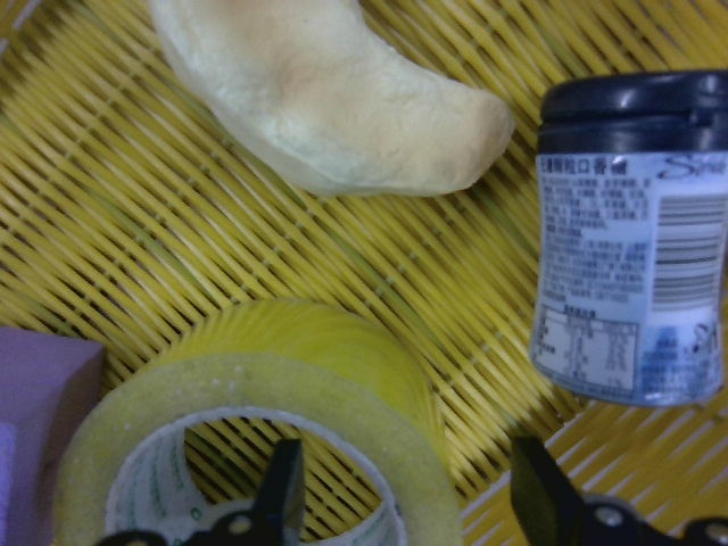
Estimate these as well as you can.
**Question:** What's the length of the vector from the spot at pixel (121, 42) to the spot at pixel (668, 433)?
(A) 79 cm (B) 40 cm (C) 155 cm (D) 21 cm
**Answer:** D

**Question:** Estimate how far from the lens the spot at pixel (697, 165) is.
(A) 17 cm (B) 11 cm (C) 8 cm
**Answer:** B

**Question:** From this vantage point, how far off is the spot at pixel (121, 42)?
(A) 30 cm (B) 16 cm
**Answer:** B

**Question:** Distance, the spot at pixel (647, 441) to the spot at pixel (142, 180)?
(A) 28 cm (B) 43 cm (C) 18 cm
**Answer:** C

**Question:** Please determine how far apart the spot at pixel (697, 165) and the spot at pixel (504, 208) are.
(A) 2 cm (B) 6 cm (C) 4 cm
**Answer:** B

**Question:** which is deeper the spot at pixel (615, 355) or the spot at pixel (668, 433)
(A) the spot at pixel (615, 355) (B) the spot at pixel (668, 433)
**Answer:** B

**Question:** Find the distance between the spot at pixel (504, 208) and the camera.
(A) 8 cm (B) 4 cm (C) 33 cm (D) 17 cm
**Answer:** D

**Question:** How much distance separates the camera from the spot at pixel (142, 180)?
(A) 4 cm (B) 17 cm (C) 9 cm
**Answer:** B

